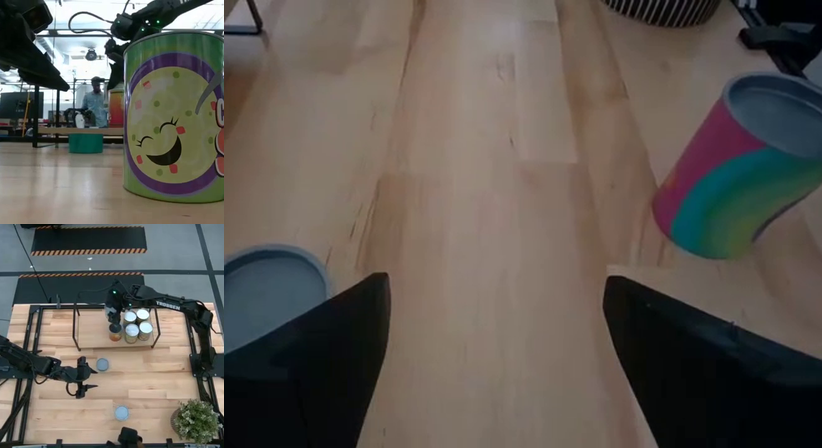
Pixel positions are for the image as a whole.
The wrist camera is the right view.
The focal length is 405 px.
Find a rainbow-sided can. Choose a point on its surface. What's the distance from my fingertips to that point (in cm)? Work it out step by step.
Where the fingertips would meet: at (507, 298), depth ≈ 11.0 cm
Rainbow-sided can: at (747, 168), depth ≈ 18.7 cm
Ahead = object depth - fingertip depth = 18.7 - 11.0 = 7.7 cm
Right of the fingertips ≈ 12.0 cm
Down from the fingertips ≈ -4.7 cm
Total distance = √(ahead² + right² + down²) = √(7.7² + 12.0² + (-4.7)²) = 15.0 cm
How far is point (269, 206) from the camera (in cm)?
24.1
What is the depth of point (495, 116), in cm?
30.2
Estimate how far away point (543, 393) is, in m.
0.190
